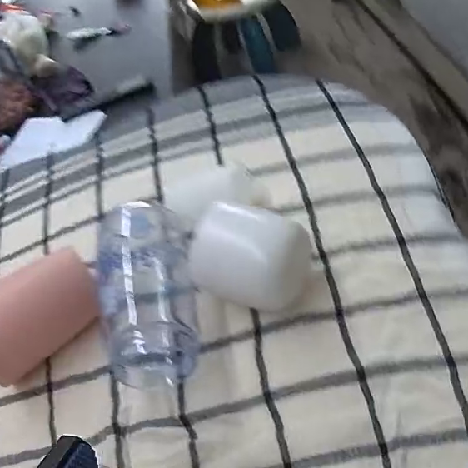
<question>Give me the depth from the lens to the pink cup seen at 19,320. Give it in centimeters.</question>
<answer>It's roughly 33.3 centimeters from the lens.</answer>
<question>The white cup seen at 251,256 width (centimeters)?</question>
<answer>roughly 8.0 centimeters</answer>
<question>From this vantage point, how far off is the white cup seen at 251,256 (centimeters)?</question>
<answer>The white cup seen at 251,256 sits about 32.6 centimeters away.</answer>
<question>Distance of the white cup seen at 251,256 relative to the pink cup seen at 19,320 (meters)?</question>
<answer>roughly 0.173 meters</answer>
